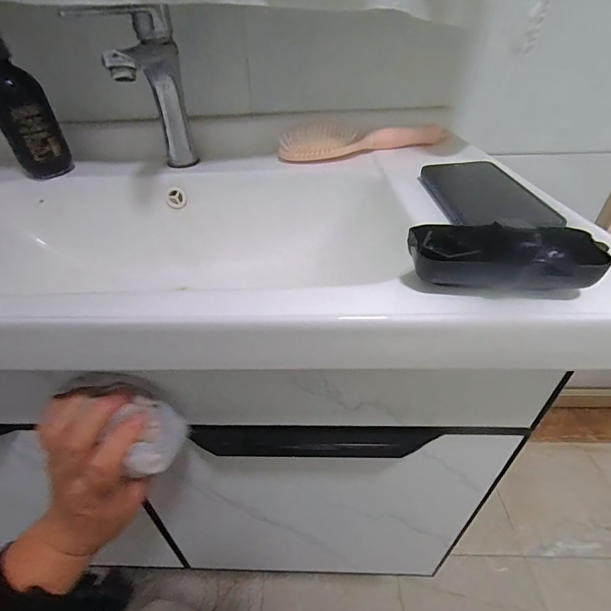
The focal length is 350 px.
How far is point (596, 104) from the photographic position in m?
0.479

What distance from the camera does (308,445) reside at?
29.8 centimetres

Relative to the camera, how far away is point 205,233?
0.522 meters

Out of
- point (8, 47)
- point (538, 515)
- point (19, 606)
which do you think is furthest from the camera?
point (538, 515)

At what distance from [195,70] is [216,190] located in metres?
0.151

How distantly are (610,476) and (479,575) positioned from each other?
0.442 metres

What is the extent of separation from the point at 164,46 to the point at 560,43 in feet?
1.574

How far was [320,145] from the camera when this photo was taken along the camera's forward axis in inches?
19.44

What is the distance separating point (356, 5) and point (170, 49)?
0.230m

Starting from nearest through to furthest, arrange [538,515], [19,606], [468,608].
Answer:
[19,606]
[468,608]
[538,515]

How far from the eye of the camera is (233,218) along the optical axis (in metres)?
0.521

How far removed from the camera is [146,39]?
42.6 cm

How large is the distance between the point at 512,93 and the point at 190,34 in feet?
1.389

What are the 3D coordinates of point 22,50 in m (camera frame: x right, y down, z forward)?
(-0.351, -0.314, 0.434)

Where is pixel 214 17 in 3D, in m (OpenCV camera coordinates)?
(-0.118, -0.366, 0.463)

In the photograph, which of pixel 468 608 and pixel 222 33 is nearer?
pixel 222 33

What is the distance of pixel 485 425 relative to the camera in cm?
29.8

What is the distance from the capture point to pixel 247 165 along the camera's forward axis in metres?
0.517

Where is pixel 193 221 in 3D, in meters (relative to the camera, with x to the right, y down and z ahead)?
(-0.166, -0.122, 0.513)

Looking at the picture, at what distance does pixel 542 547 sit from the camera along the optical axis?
78.0 cm

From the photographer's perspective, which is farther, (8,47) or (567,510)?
(567,510)

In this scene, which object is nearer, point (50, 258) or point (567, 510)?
point (50, 258)

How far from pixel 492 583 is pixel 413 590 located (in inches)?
6.65
